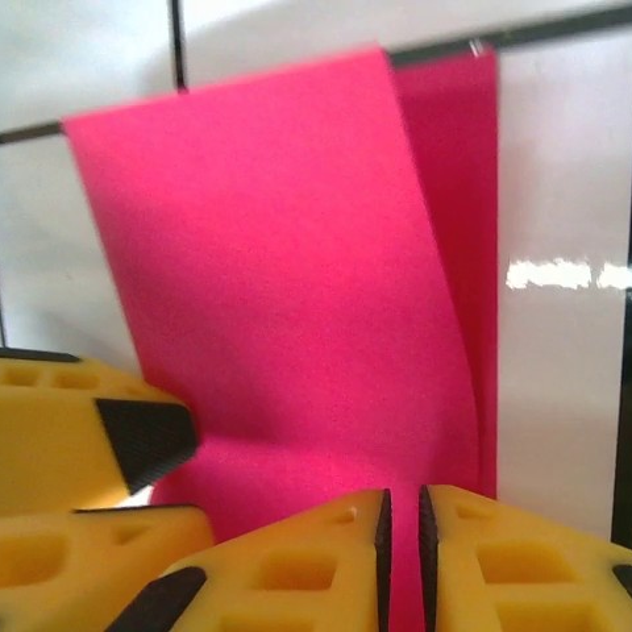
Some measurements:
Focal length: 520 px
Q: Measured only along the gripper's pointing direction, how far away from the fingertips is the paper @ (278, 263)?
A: 3.3 cm
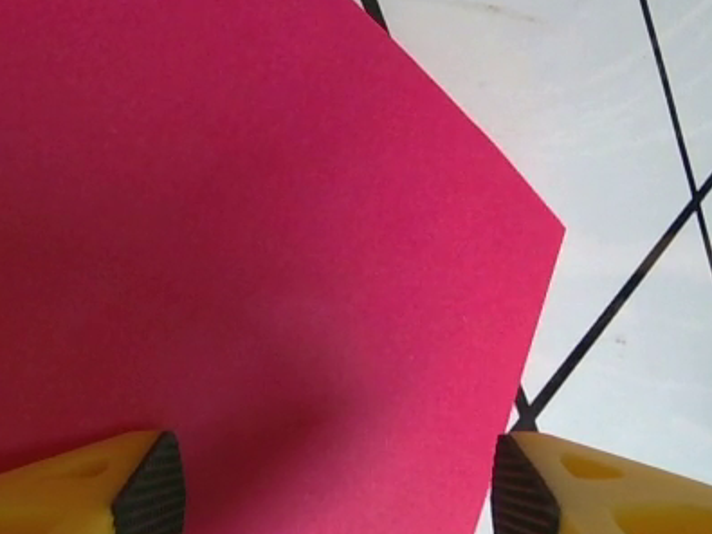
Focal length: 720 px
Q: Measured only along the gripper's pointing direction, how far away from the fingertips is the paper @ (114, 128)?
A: 2.1 cm
